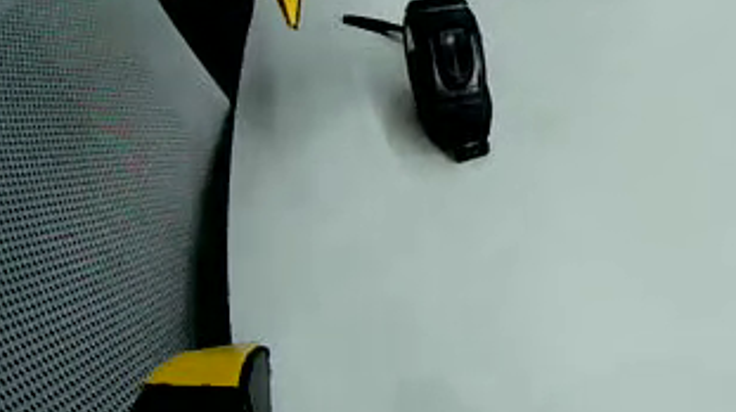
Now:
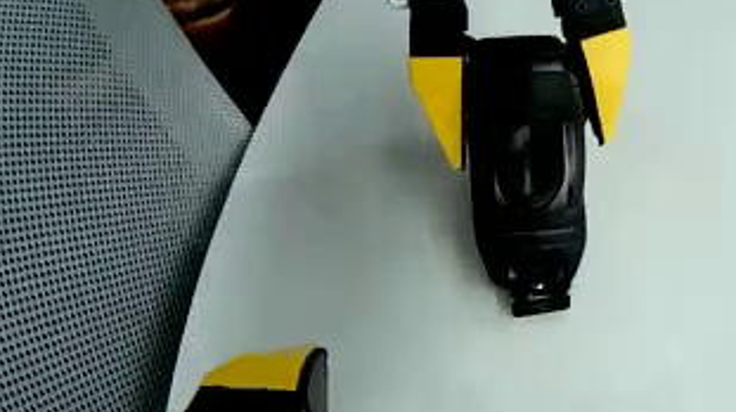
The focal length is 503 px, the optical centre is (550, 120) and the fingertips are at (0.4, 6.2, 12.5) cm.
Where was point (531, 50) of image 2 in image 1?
[444, 0]
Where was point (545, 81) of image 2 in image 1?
[457, 12]
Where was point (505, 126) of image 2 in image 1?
[437, 34]
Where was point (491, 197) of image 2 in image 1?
[430, 85]
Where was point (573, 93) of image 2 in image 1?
[473, 32]
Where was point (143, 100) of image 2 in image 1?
[147, 86]
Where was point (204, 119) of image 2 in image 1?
[199, 98]
